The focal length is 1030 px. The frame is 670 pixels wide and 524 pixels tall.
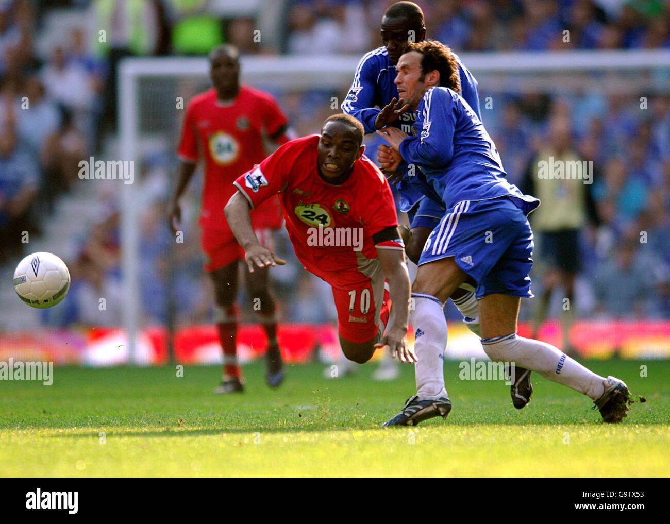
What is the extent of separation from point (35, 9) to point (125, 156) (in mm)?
6678

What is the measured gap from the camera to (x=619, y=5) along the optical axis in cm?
1688

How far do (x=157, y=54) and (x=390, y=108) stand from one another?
38.7 feet

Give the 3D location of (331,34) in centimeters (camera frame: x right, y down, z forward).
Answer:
(-6, -379, 1711)

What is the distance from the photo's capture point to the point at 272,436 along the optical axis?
5.31 m

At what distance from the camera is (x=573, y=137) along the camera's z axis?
14211 mm

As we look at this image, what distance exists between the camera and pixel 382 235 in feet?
20.2

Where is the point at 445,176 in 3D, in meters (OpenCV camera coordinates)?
(0.65, -0.50, 6.04)

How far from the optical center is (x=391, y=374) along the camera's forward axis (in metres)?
11.0

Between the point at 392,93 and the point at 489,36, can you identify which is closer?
the point at 392,93

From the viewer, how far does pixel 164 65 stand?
46.3 ft

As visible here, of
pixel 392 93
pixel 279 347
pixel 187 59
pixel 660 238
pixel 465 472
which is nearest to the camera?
pixel 465 472

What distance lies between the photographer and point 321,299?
1338 cm

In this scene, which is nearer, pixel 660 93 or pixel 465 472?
pixel 465 472

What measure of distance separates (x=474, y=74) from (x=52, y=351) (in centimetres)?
696

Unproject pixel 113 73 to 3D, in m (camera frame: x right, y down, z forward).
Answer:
(-3.71, -3.15, 17.20)

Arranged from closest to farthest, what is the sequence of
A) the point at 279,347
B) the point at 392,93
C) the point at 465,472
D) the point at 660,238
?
1. the point at 465,472
2. the point at 392,93
3. the point at 279,347
4. the point at 660,238

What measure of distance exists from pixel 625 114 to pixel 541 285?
294 cm

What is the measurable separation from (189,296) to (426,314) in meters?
8.52

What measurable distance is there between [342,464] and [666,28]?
14.0 meters

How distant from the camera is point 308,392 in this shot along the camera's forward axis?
9.00 metres
